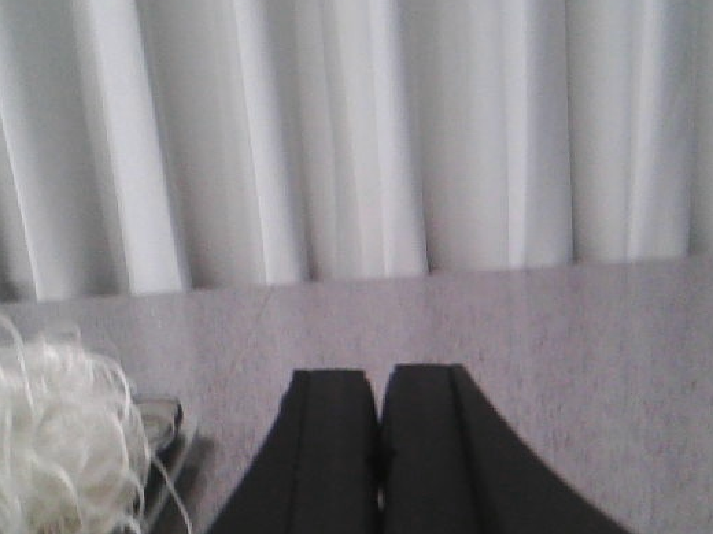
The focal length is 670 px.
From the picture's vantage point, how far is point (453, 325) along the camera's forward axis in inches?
23.63

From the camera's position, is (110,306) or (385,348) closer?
(385,348)

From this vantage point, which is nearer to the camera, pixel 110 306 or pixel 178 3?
pixel 178 3

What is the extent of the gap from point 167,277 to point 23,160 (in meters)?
0.191

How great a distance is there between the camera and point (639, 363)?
0.502 meters

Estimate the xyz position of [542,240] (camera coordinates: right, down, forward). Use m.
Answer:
(0.201, -0.029, 0.730)

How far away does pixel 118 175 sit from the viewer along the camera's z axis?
72.6cm

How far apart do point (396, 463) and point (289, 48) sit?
66.7cm

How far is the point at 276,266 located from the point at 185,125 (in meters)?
0.181

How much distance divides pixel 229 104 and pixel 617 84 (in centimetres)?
40.5

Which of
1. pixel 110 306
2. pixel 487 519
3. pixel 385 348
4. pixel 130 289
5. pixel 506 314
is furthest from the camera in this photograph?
pixel 130 289

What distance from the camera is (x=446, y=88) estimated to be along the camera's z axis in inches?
27.68

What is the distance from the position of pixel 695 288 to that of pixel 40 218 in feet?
2.204

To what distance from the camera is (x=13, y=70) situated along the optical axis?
2.256 feet

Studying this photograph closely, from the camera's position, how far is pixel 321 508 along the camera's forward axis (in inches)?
3.00

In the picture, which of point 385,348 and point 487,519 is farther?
point 385,348

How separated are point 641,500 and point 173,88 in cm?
57.6

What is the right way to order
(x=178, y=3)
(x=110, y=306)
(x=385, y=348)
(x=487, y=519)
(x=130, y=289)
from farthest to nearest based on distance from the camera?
(x=130, y=289)
(x=110, y=306)
(x=178, y=3)
(x=385, y=348)
(x=487, y=519)

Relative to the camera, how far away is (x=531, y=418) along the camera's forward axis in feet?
1.460

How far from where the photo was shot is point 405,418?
95 mm

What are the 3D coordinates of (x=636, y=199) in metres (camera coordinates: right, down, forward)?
(0.297, -0.072, 0.714)

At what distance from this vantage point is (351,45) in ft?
2.253

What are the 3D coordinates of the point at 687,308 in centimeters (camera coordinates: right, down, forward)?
(28.7, 3.6, 58.9)
